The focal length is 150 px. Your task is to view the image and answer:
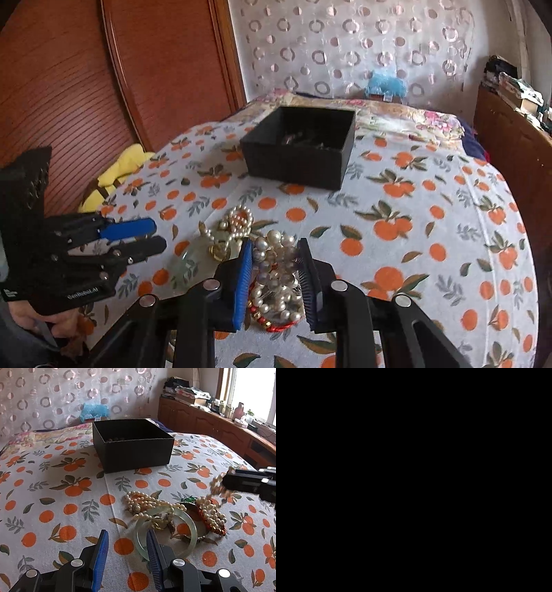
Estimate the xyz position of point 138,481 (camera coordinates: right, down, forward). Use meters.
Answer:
(0.001, 0.001, 0.248)

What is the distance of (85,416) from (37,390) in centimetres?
77.7

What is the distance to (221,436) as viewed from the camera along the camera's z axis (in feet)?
4.373

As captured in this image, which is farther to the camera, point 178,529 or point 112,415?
point 112,415

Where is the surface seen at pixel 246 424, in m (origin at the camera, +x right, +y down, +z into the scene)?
(1.082, -0.579, 1.158)

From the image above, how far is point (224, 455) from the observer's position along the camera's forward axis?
39.3 centimetres

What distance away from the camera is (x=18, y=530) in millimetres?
144

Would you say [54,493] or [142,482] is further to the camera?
[142,482]

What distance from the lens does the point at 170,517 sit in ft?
0.571

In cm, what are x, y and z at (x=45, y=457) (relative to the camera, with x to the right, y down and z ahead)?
(-19.8, -5.4, 28.5)

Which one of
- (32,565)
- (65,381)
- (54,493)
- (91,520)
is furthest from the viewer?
(65,381)

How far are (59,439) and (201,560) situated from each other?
4.067 feet

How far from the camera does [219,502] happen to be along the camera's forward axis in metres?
0.228

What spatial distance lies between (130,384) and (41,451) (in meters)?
1.982

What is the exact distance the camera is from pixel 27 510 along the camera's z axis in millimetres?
171

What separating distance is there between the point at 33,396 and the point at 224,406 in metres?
2.334

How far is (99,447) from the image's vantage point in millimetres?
265

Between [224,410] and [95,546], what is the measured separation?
1966mm

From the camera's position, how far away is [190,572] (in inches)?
2.55

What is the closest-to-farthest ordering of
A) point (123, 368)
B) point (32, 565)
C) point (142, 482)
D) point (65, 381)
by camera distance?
point (32, 565), point (142, 482), point (65, 381), point (123, 368)

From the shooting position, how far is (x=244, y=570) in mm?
132

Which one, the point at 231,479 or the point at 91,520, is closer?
the point at 231,479

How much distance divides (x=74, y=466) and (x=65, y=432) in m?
1.119
